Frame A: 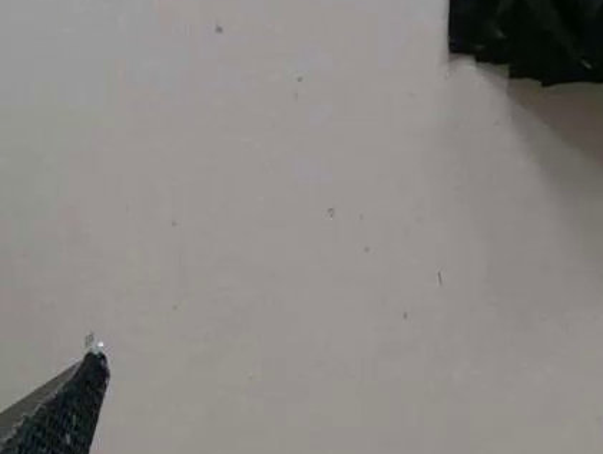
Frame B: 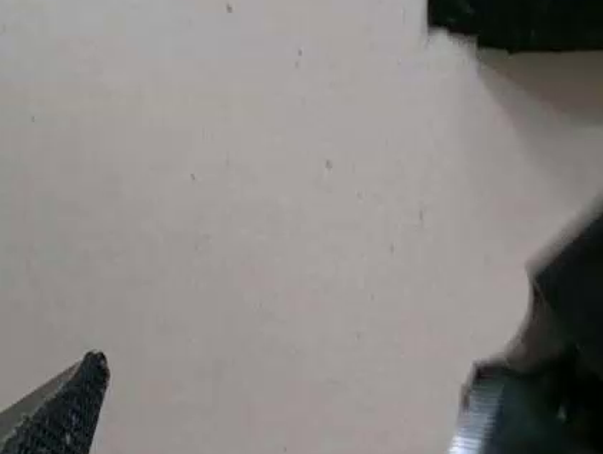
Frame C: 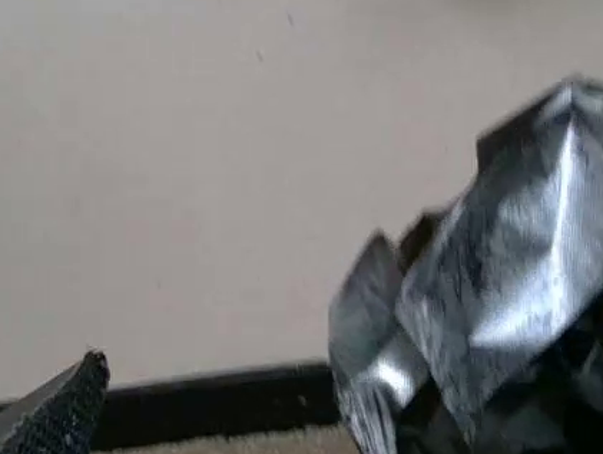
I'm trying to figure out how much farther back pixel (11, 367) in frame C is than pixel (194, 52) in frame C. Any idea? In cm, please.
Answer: 8.5 centimetres
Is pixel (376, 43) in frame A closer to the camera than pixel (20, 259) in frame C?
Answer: Yes
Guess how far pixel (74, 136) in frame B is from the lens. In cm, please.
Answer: 57.4 centimetres
